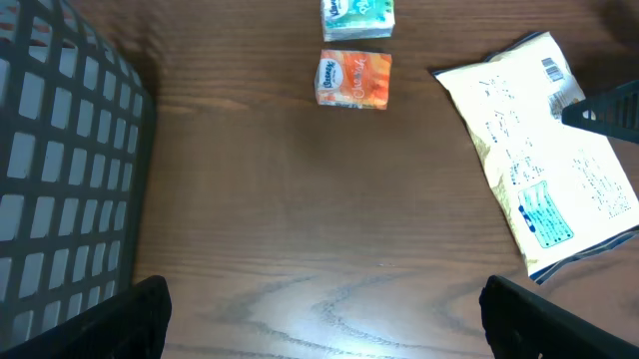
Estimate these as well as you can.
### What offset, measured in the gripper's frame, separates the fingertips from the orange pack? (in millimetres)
right: 33; up: 27; forward: 273

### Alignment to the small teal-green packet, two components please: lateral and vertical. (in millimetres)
right: 35; up: 75

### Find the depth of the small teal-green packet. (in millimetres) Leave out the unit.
333

